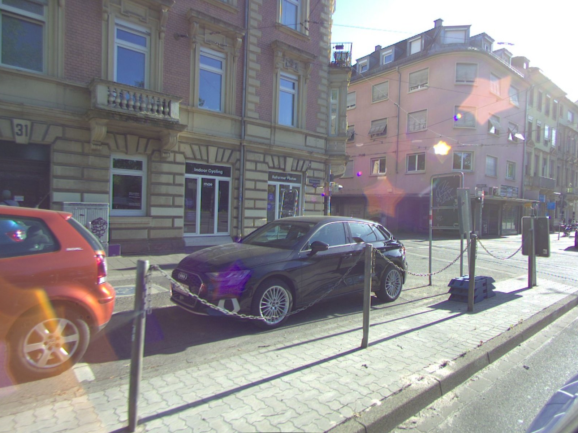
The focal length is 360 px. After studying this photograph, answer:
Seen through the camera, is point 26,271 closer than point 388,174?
Yes

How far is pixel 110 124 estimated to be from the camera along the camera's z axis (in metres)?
10.5

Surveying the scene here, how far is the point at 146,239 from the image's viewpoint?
37.3 ft

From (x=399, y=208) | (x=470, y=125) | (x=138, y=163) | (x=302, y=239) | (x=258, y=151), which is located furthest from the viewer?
(x=399, y=208)

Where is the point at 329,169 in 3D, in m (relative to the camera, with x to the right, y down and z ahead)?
(1.77, -2.00, 15.72)

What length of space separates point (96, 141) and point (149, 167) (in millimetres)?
1712

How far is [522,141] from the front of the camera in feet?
103

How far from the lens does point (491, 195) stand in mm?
25460

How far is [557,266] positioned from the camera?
10.4 meters

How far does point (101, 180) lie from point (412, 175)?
917 inches

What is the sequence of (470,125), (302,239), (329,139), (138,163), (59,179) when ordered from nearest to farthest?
1. (302,239)
2. (59,179)
3. (138,163)
4. (329,139)
5. (470,125)

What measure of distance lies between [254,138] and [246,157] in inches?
31.1

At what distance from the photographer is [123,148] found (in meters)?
10.8

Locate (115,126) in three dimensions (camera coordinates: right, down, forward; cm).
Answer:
(-520, -260, 1060)

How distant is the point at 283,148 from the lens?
47.1 feet

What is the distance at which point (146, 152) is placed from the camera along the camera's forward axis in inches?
445

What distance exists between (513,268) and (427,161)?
18407 millimetres

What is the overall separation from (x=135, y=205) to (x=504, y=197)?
28.0 m

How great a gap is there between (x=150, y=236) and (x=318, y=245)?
7990mm

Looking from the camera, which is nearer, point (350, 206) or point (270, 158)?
point (270, 158)

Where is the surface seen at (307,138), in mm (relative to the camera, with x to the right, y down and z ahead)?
(771, -3230, 15343)

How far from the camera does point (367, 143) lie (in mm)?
31578

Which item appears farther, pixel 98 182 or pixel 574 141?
pixel 574 141
